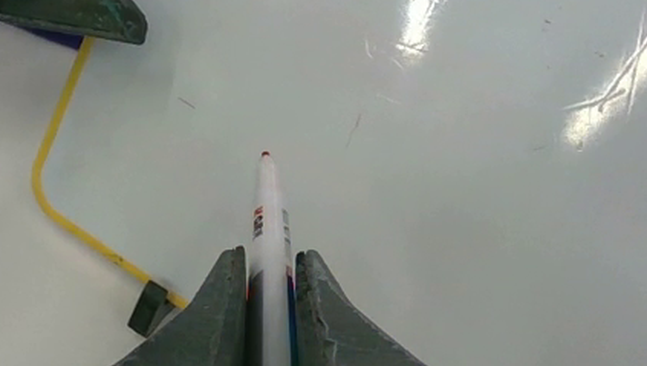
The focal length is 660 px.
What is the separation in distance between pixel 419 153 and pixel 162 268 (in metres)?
0.161

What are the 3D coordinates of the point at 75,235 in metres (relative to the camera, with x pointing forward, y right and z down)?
(0.407, -0.157, 0.033)

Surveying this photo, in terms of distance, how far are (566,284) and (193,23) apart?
227mm

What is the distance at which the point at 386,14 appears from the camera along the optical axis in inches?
12.58

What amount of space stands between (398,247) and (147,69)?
16.5 centimetres

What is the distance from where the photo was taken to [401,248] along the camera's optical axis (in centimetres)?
33.9

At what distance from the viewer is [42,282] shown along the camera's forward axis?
38.5 cm

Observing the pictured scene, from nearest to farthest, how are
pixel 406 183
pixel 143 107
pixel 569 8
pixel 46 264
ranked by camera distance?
pixel 569 8
pixel 406 183
pixel 143 107
pixel 46 264

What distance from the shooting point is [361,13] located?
1.056ft

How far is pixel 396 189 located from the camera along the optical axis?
334 mm

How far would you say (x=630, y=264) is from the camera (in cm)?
31.3

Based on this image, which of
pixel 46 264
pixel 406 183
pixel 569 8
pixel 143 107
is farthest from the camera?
pixel 46 264

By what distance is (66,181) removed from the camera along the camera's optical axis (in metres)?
0.382

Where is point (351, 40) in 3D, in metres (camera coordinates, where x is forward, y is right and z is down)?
(0.326, 0.013, -0.070)

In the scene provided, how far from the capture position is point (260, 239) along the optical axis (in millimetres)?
157

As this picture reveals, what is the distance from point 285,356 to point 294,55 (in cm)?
24.2

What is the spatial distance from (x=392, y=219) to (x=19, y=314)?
0.724 ft

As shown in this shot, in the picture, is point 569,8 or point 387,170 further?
point 387,170

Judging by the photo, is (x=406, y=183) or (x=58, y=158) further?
(x=58, y=158)

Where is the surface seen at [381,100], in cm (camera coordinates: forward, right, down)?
(32.7, 2.8, -4.0)

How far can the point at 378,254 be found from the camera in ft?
1.122

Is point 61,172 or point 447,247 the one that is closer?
point 447,247

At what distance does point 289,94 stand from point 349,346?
0.258 meters
